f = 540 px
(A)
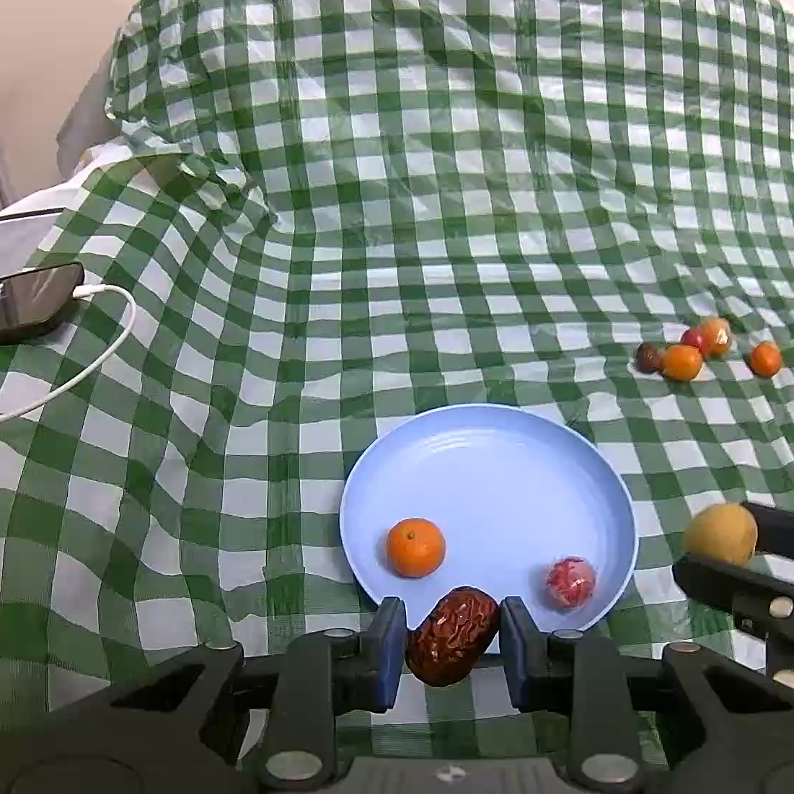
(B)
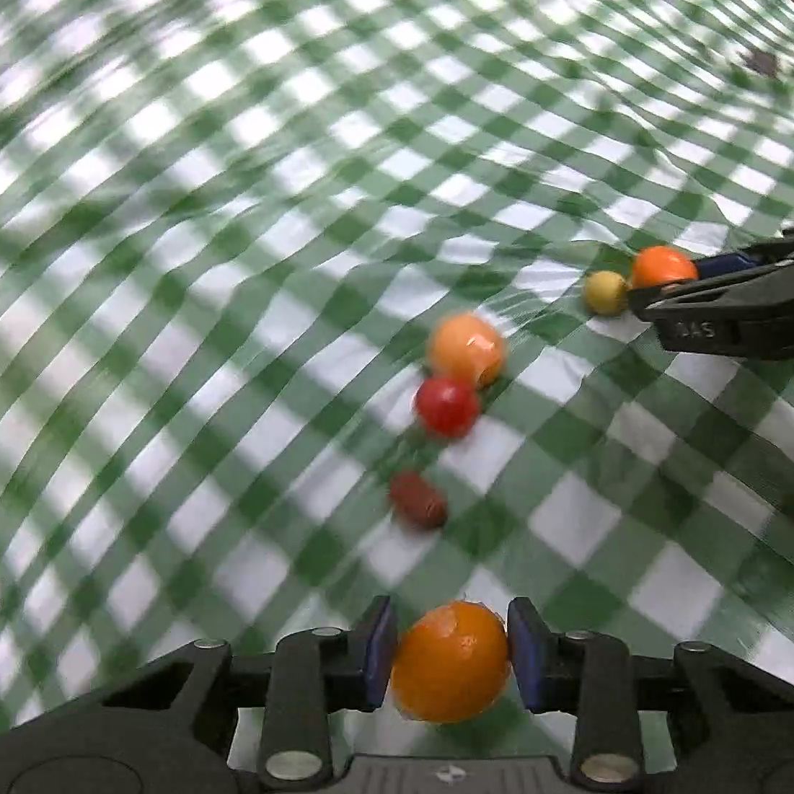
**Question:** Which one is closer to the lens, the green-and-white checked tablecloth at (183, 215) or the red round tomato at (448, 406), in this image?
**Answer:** The red round tomato

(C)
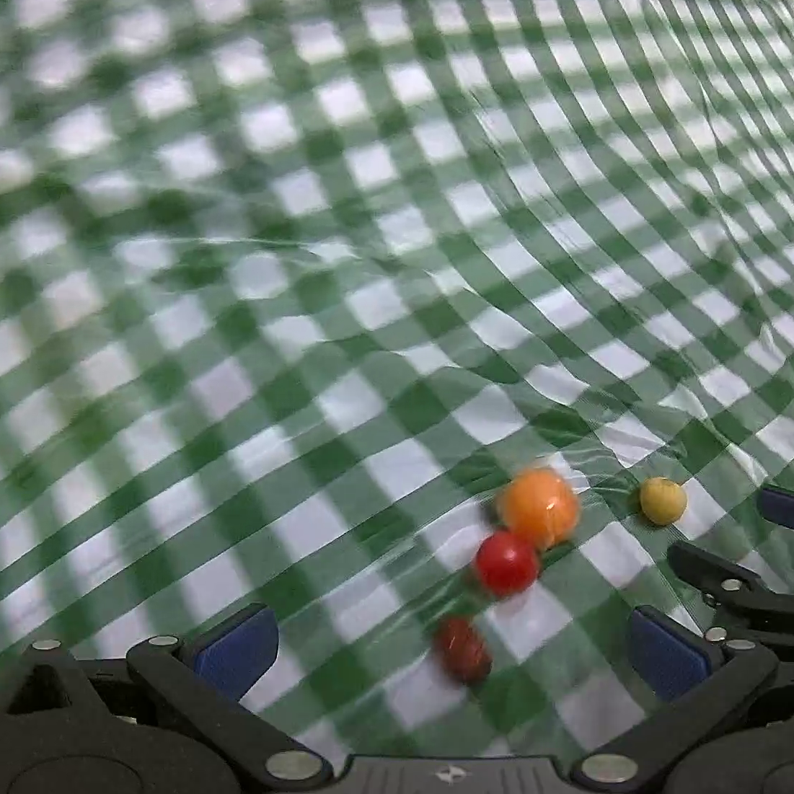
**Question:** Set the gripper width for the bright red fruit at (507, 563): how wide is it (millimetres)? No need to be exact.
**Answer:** About 31 mm

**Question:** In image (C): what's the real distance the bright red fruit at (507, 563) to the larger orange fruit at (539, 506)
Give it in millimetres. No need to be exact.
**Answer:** About 31 mm

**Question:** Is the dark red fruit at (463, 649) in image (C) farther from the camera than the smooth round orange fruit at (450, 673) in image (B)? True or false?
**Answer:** True

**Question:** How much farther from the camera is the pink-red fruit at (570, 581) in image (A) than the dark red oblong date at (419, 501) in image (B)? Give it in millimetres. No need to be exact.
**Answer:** 80 mm

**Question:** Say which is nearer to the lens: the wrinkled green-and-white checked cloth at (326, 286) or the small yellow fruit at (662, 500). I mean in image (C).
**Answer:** The small yellow fruit

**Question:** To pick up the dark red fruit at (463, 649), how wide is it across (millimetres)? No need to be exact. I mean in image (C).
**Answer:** About 23 mm

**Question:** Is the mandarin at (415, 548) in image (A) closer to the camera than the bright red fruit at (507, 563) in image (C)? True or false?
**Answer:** False

